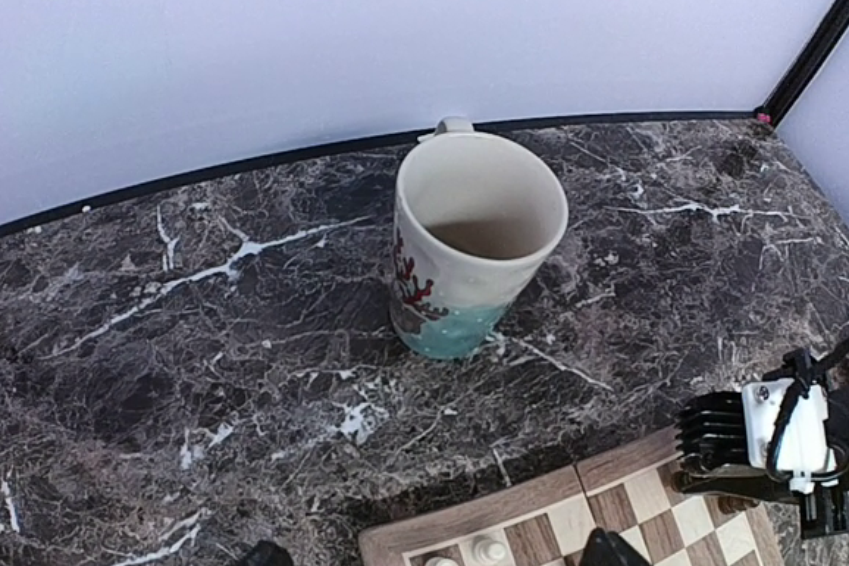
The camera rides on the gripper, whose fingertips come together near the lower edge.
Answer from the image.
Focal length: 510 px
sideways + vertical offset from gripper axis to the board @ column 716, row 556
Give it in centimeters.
The in-plane displacement from the gripper axis to the board @ column 716, row 556 amounts to 19.8 centimeters to the right and 19.2 centimeters down.
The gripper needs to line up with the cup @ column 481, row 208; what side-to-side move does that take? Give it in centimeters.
2.9 centimeters to the right to line up with the cup @ column 481, row 208.
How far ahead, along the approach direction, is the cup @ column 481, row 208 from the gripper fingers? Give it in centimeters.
The cup @ column 481, row 208 is 24.7 centimeters ahead.
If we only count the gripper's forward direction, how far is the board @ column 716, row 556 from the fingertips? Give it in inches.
Estimated 4.8 inches.
